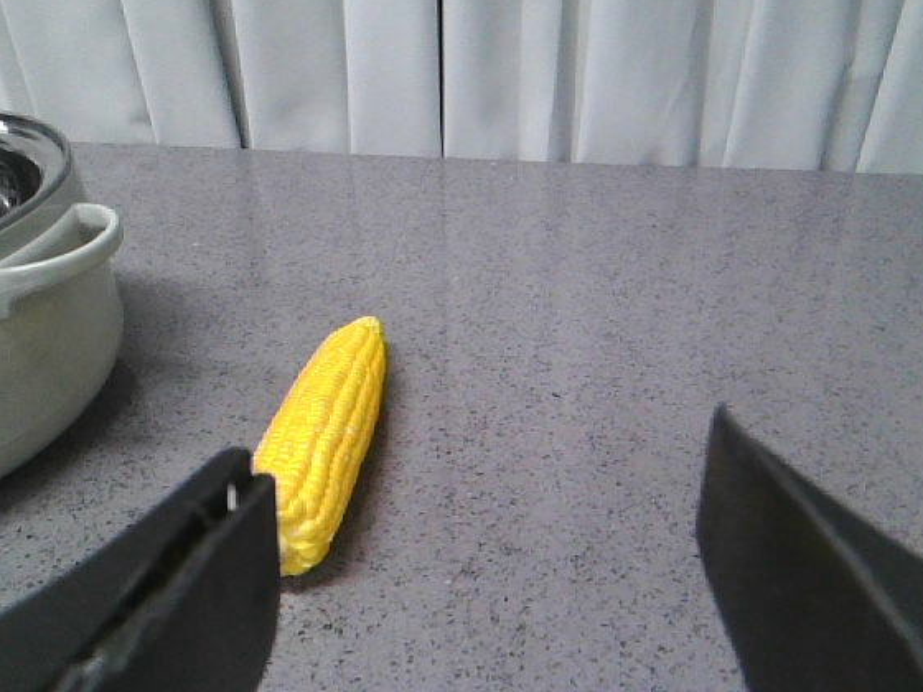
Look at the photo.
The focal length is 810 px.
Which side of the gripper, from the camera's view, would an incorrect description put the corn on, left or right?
right
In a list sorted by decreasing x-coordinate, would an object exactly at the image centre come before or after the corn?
before
